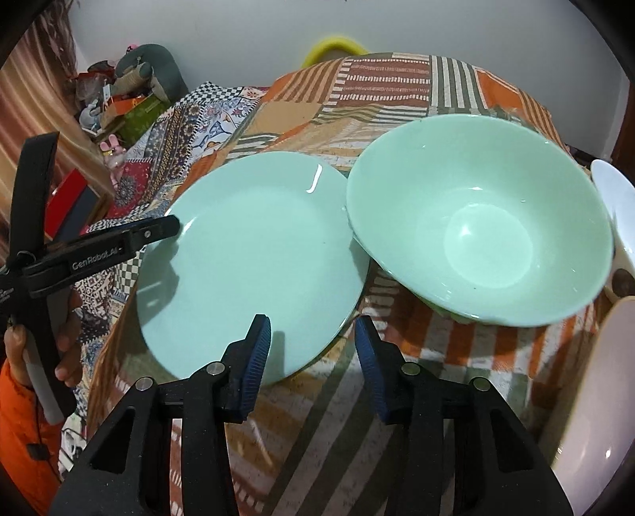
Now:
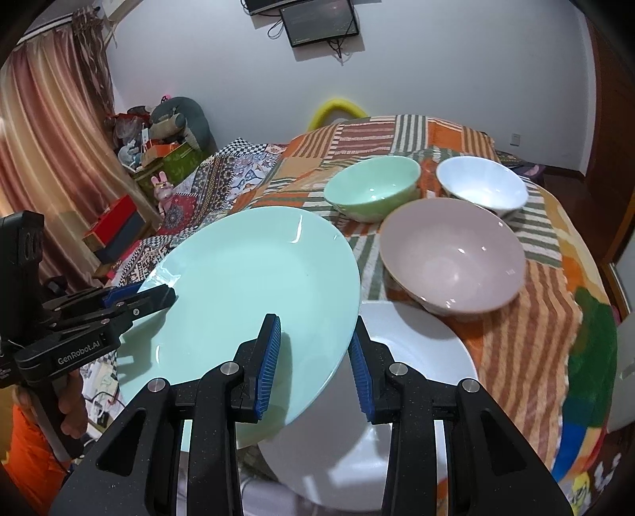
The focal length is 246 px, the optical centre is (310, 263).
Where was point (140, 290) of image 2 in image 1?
moved
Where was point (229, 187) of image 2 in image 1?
[190, 147]
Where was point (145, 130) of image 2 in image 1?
[107, 86]
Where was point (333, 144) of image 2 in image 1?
[337, 84]
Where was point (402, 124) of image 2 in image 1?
[441, 68]
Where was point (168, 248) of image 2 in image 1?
hidden
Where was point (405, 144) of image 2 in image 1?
[451, 97]
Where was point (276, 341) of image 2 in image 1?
on the gripper
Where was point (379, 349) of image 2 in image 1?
on the gripper
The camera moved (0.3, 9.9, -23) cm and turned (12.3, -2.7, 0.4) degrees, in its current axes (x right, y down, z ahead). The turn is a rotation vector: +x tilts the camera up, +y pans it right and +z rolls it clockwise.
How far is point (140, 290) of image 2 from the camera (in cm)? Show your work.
Match in image 1: it moved, so can't triangulate
Depth ≈ 16.9 cm
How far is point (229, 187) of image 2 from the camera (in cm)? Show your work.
Match in image 1: (190, 147)
Lens distortion: too large to triangulate
Depth ≈ 87.2 cm
